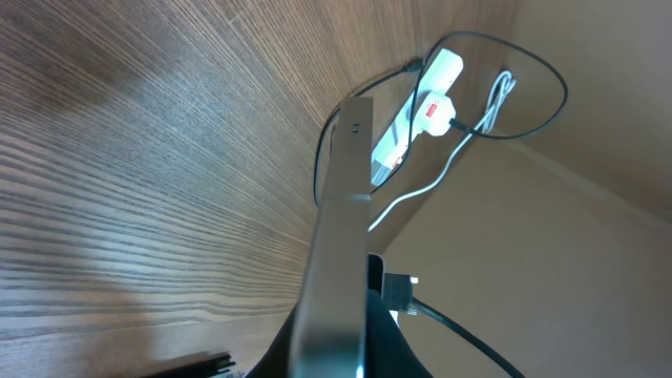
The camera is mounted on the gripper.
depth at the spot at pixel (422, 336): 31 inches
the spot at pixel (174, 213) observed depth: 11 inches
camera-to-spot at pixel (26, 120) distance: 6 inches
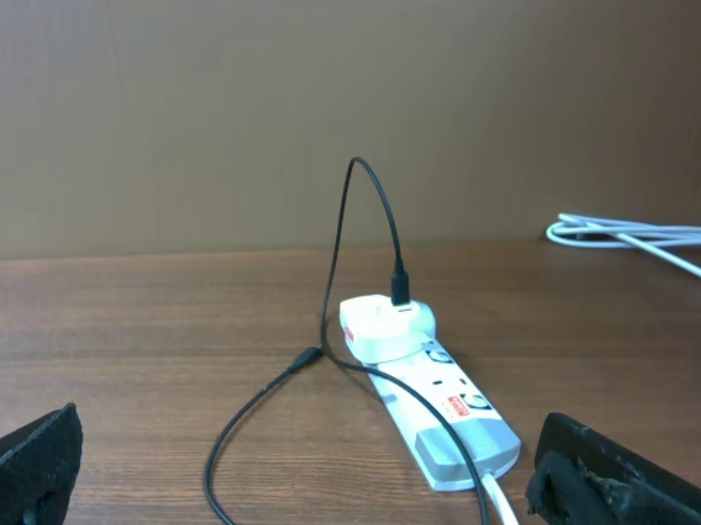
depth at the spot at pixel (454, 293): 21 inches
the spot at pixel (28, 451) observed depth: 3 inches
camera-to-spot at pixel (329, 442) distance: 13 inches
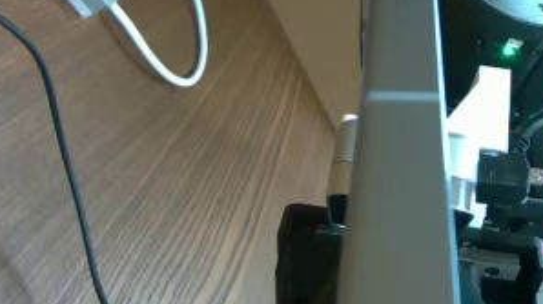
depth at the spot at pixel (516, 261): 9 inches
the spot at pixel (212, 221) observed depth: 22 inches
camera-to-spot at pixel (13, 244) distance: 15 inches
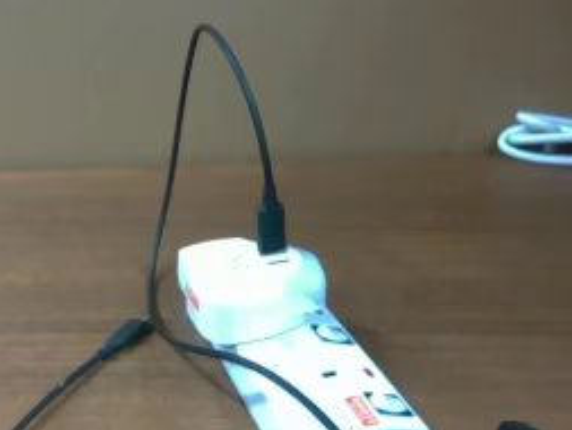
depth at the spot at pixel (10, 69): 22 inches
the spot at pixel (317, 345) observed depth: 15 inches
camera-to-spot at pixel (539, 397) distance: 16 inches
